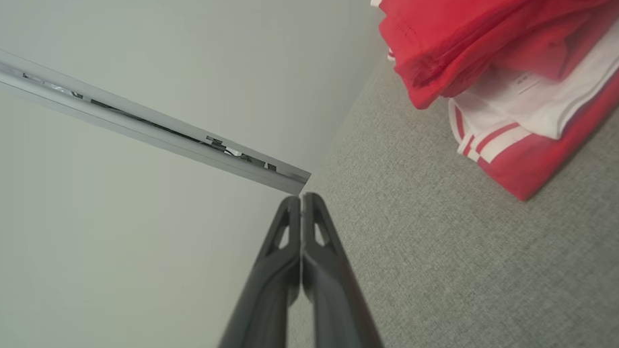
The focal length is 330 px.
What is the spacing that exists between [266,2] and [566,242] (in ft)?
1.974

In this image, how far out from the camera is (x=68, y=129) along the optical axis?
65.2cm

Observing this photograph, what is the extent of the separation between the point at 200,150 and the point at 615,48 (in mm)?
683

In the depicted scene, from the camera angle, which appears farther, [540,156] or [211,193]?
[211,193]

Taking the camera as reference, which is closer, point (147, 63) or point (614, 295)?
point (614, 295)

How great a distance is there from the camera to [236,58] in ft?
2.108

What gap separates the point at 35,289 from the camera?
0.810 meters

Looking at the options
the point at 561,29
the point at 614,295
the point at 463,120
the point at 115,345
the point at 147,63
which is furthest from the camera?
the point at 115,345

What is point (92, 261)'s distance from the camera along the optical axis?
798mm

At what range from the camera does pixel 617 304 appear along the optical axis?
0.130 metres

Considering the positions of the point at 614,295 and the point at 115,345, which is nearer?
the point at 614,295

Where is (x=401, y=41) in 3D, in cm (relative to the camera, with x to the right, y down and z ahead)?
(6.3, -9.1, 22.9)

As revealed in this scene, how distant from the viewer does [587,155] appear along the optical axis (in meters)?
0.164

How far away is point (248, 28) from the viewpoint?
620mm

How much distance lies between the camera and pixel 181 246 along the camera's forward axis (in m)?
0.818

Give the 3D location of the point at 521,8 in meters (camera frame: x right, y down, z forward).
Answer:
(0.104, -0.082, 0.163)

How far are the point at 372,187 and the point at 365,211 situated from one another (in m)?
0.022

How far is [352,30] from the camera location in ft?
2.122

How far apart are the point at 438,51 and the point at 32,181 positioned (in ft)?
2.762

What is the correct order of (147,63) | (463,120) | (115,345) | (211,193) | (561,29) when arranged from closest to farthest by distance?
(561,29) → (463,120) → (147,63) → (211,193) → (115,345)

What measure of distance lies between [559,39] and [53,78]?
30.35 inches

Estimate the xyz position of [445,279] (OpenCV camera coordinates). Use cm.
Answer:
(8.0, 6.2, 19.7)

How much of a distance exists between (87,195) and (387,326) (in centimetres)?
74.8
